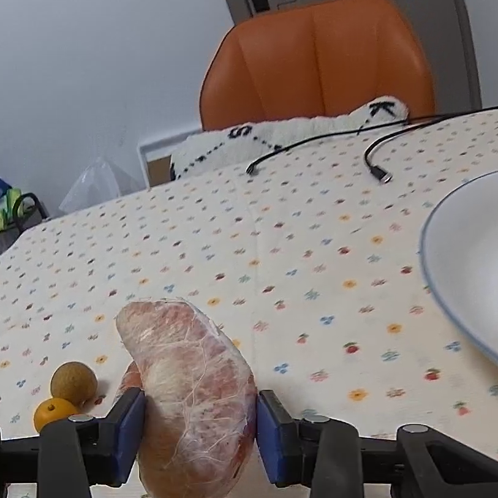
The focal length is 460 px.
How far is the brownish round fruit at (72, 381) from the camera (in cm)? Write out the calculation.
Actual size ≈ 2.7 cm
Endpoints: (53, 374), (96, 391)
Size in the image = √((96 − 53)² + (391 − 374)²) = 46 px
Depth = focal length × actual size / size in the image = 460 × 2.7 / 46 = 27.0 cm
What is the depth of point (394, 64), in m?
0.689
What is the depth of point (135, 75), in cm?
158.4
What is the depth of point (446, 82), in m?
1.449
